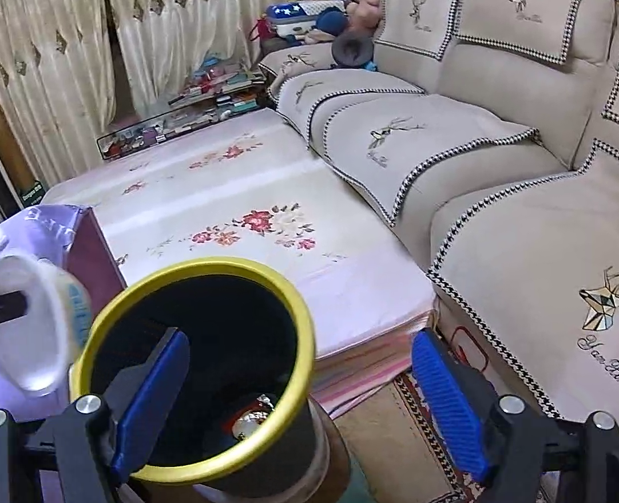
Along the camera's viewing axis, pixel (429,461) is 2.3 feet out.
Relative to the camera, pixel (493,215) sits at a depth of 2.1 feet.
When pixel (315,32) and pixel (244,401) are compared by camera distance, the farther is pixel (315,32).
The segment joining pixel (86,49) and pixel (306,147) has a length of 6.5 feet.
From the viewpoint of this photo, pixel (86,49) is 6.4 feet away.
